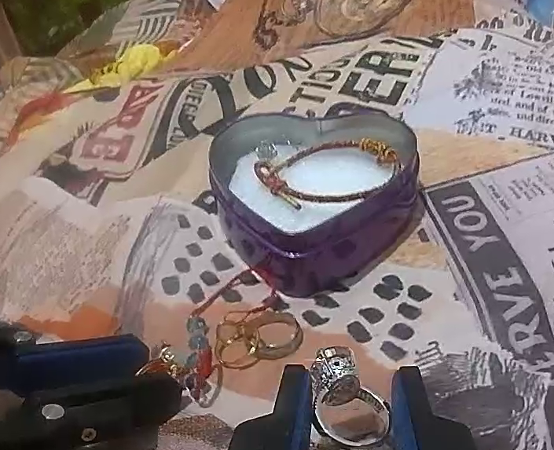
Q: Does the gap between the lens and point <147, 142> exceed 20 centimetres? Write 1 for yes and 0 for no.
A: 1
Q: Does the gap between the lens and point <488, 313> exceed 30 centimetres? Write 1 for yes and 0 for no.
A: 0
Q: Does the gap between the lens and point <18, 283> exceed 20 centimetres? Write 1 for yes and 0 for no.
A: 1
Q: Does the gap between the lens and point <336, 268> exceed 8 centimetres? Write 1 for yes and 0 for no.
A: 1
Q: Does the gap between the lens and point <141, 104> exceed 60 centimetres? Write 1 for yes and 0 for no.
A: 0
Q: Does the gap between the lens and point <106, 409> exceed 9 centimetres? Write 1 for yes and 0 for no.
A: 1
